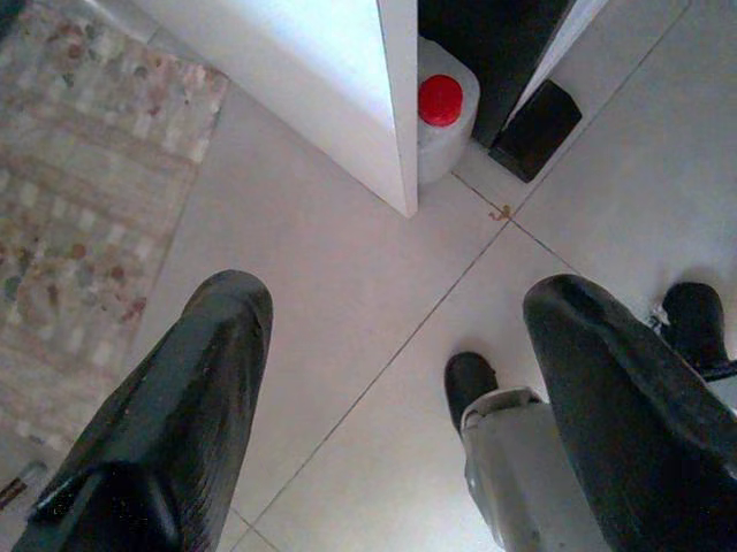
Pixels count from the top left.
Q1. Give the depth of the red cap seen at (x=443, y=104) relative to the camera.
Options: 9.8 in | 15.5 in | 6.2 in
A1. 15.5 in

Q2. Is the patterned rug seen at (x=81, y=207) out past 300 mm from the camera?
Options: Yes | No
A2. Yes

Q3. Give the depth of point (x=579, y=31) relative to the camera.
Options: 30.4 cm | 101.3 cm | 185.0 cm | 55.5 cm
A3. 55.5 cm

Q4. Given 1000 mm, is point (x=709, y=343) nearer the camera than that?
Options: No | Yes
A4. Yes

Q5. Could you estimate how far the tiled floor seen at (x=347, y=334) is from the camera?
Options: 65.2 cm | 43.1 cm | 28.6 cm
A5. 65.2 cm

